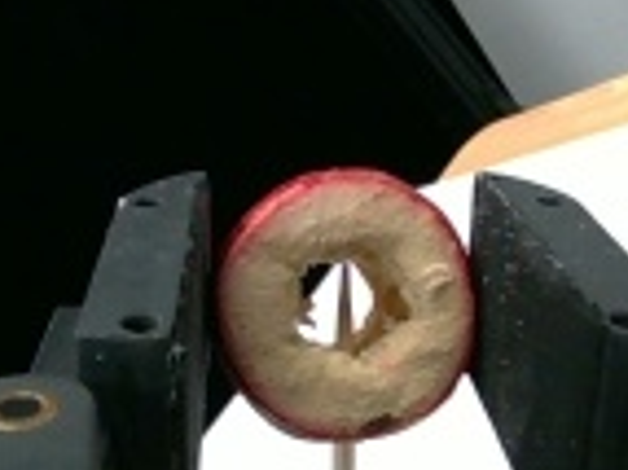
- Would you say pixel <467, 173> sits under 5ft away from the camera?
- Yes.
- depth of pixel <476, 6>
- About 5.8ft.
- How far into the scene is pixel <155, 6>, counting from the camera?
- About 4.5ft.
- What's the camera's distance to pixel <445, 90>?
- About 5.1ft.
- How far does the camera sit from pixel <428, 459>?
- About 1.2ft.
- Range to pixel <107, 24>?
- About 4.4ft.
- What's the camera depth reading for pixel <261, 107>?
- About 4.8ft.
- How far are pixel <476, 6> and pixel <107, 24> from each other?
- About 2.5ft.
